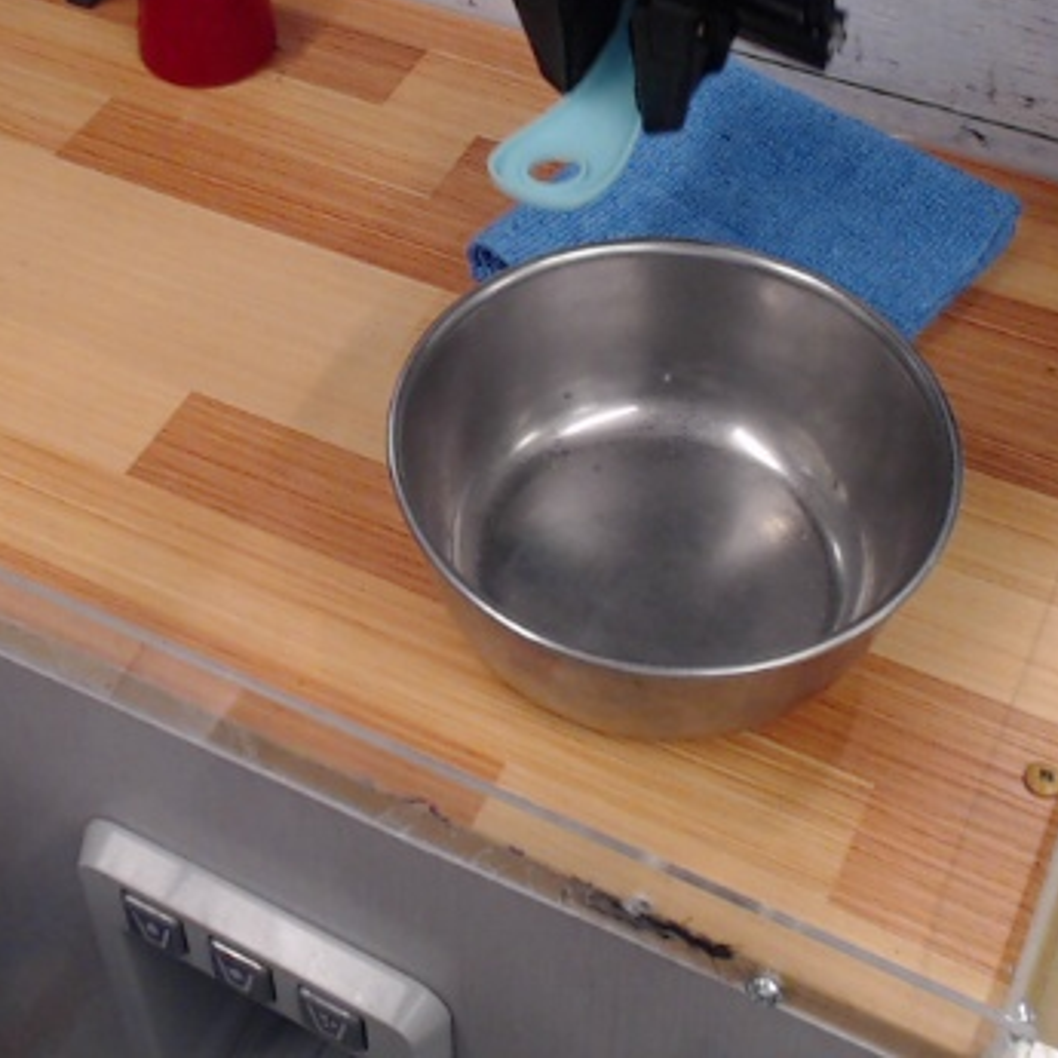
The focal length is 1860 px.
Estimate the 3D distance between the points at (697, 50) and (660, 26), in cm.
1.0
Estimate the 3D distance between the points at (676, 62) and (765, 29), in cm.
2.2
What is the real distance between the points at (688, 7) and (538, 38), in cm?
5.1
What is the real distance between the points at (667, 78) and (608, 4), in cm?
4.1
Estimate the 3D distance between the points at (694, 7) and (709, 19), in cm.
0.6
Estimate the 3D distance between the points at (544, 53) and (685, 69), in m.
0.043
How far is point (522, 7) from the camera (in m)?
0.433
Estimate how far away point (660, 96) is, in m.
0.430
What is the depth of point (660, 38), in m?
0.410
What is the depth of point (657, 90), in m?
0.429
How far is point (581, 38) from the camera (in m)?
0.449
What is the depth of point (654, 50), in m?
0.415
